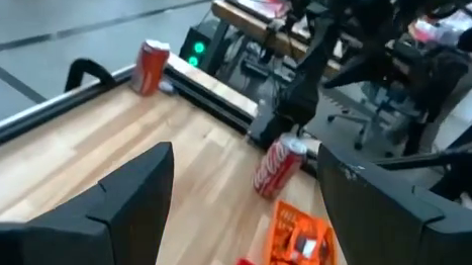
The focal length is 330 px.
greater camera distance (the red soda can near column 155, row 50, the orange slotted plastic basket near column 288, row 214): The red soda can.
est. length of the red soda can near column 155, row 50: 126 millimeters.
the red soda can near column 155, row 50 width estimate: 62 millimeters.
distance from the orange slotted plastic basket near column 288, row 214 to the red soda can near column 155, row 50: 428 millimeters.
